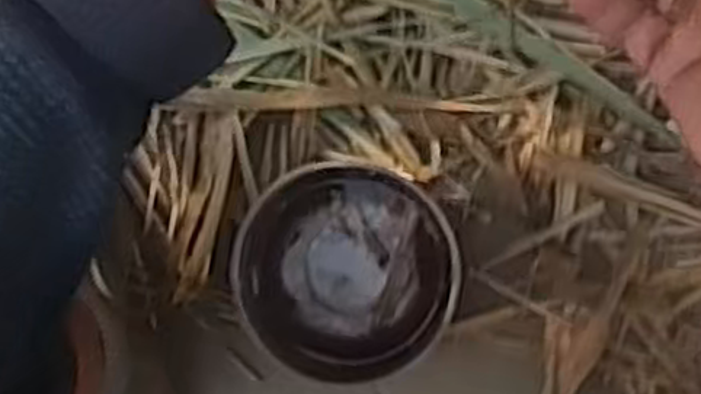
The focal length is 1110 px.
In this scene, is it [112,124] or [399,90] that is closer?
[112,124]

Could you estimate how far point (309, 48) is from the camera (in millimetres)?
792

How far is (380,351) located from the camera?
0.861 m

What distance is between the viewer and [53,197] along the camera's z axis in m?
0.318

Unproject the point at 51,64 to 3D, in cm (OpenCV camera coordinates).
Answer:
(-8.1, -3.6, 30.2)

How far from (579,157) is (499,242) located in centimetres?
8.9

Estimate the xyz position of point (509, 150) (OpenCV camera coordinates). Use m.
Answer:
(0.121, -0.035, 0.851)

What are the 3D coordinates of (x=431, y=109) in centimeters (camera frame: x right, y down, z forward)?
(6.0, -6.5, 83.1)

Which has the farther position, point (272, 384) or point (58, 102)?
point (272, 384)

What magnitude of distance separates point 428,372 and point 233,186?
0.686 ft

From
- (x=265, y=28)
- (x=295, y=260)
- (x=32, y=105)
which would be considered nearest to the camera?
(x=32, y=105)

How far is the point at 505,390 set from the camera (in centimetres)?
85.9

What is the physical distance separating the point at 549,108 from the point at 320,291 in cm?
22.1

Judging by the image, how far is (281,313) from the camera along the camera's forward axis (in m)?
0.853

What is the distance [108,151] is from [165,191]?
0.537 metres

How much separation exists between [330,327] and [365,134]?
0.151 metres

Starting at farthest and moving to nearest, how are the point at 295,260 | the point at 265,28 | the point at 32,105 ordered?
the point at 295,260 → the point at 265,28 → the point at 32,105

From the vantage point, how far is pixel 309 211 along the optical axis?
0.846 metres

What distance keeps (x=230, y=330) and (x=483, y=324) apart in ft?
0.655

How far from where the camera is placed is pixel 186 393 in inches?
34.93

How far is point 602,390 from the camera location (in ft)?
2.764

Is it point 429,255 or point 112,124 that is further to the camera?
point 429,255

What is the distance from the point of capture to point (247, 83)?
83.0 cm
